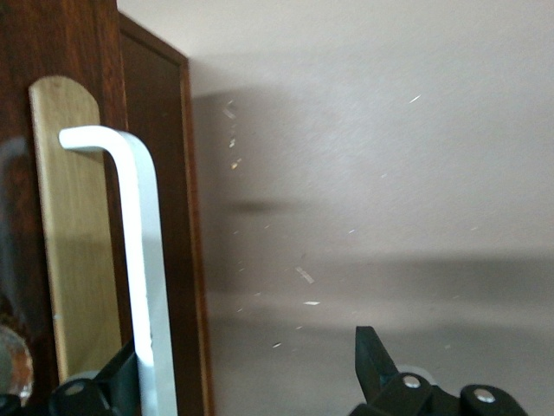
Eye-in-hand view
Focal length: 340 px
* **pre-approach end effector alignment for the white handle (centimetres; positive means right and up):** [-4.2, 8.6]
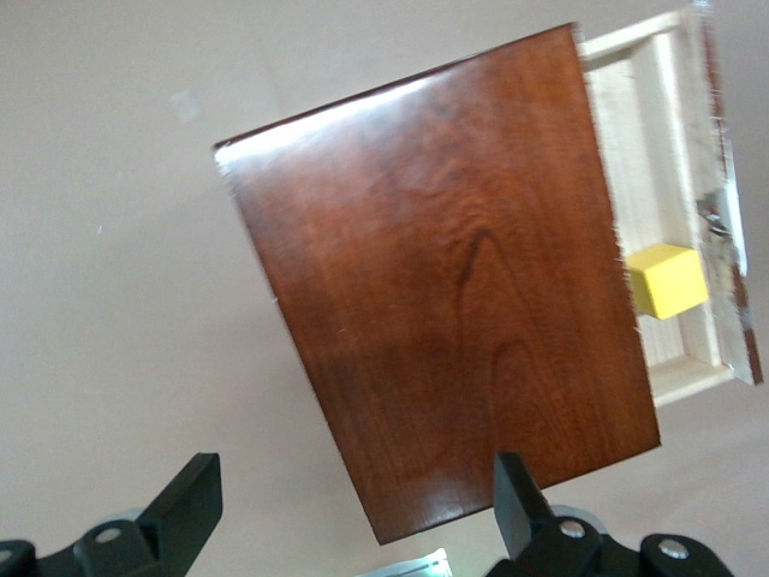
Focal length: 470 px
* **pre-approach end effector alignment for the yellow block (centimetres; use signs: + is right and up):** [25.7, 4.8]
